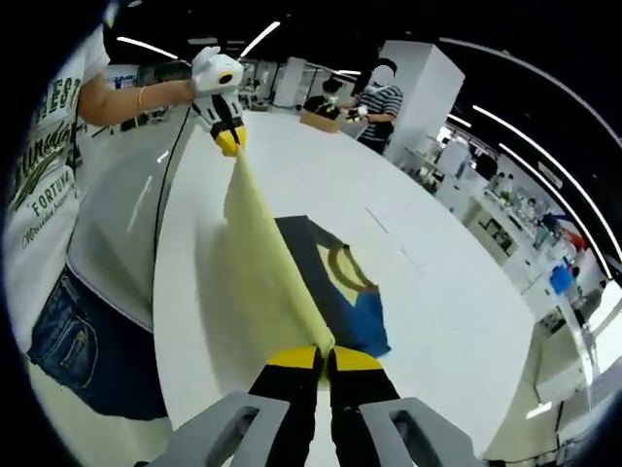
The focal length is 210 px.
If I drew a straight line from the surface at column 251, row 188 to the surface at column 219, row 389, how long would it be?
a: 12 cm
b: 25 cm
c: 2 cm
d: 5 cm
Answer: b
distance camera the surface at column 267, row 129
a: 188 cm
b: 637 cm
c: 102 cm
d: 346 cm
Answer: c
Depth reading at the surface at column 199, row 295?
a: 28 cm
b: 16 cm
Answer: a
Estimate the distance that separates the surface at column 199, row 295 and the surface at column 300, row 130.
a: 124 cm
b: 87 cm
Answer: a
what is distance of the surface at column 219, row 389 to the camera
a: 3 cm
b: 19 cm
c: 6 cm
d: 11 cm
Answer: b
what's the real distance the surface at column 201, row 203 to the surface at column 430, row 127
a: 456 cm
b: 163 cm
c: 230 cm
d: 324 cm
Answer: d
